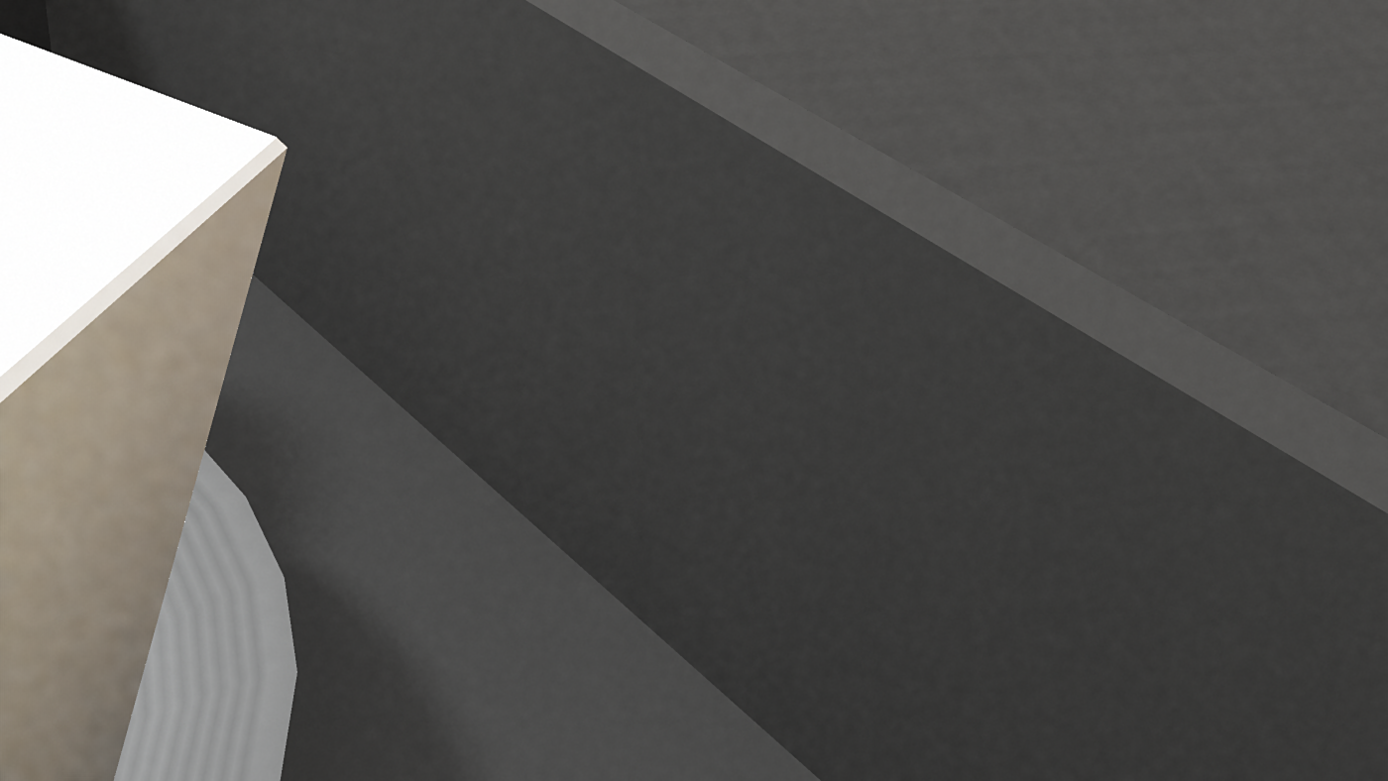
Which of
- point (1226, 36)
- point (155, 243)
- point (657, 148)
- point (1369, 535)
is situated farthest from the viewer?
point (1226, 36)

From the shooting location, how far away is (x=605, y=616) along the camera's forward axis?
29.7cm

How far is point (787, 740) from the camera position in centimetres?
27.4

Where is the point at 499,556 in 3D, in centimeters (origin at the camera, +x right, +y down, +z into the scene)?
(-2.5, 2.1, 30.8)

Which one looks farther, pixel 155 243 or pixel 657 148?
pixel 657 148

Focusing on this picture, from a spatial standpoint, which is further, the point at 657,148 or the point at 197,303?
the point at 657,148

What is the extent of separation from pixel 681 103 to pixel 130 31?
16.4 centimetres

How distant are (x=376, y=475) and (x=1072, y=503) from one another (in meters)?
0.130

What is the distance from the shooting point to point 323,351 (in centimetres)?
35.3

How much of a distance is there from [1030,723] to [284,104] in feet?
0.531

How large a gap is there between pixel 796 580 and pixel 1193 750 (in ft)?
0.197

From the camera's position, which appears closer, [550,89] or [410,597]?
[550,89]

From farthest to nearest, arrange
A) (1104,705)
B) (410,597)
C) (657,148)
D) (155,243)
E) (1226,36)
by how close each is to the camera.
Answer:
(1226,36) → (410,597) → (657,148) → (1104,705) → (155,243)

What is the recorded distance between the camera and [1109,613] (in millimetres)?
219

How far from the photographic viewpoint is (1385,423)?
347 mm

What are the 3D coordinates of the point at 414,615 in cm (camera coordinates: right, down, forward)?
(-3.4, 2.8, 29.6)

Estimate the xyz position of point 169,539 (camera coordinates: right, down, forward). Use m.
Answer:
(-0.041, 0.012, 0.191)

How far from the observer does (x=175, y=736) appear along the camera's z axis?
250mm

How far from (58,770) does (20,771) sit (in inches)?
0.48

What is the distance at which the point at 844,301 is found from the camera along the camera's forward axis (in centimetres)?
24.1

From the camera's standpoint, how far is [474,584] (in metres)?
0.302

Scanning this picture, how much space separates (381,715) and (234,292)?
0.107 meters

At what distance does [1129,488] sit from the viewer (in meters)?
0.212
